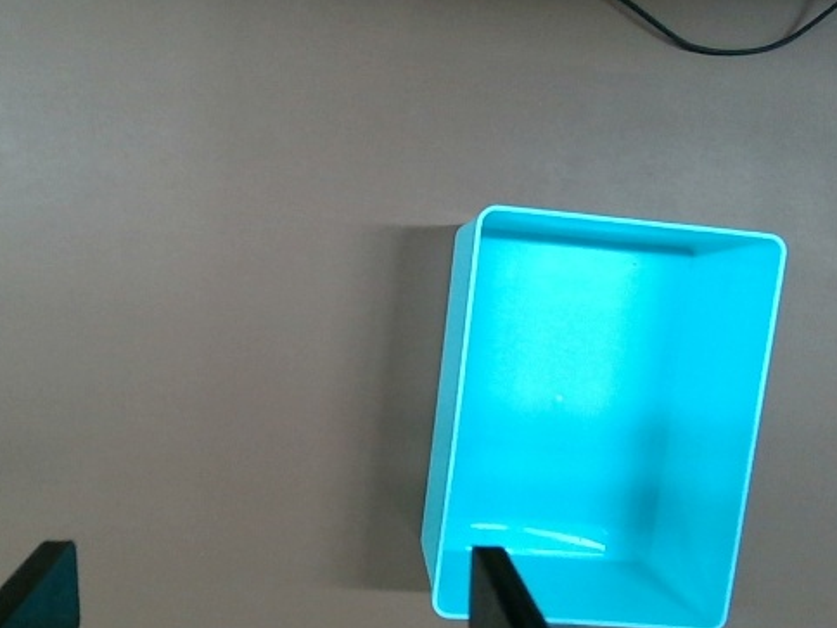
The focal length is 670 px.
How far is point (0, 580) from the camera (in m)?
0.603
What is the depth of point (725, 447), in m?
0.549
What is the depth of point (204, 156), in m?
0.577
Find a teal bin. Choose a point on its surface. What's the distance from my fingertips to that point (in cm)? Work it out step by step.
Where the fingertips would meet: at (279, 561), depth ≈ 16.4 cm
Teal bin: at (602, 379), depth ≈ 61.4 cm
Forward = object depth - fingertip depth = 61.4 - 16.4 = 45.0 cm
Right of the fingertips ≈ 26.7 cm
Down from the fingertips ≈ -0.3 cm
Distance = √(forward² + right² + down²) = √(45.0² + 26.7² + (-0.3)²) = 52.3 cm
